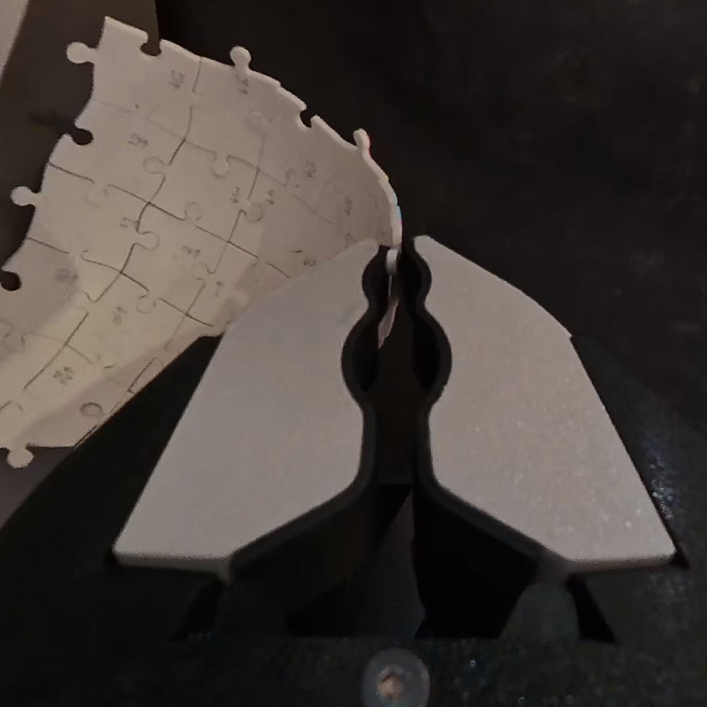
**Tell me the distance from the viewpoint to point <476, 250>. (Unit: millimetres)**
About 238 millimetres.

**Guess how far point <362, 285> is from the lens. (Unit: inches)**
About 4.2 inches.

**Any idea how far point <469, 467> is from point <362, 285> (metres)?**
About 0.044 metres.

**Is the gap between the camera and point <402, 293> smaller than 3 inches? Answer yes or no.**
No.

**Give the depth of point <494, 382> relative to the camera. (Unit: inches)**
About 3.4 inches.

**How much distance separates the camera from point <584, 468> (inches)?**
About 2.9 inches.

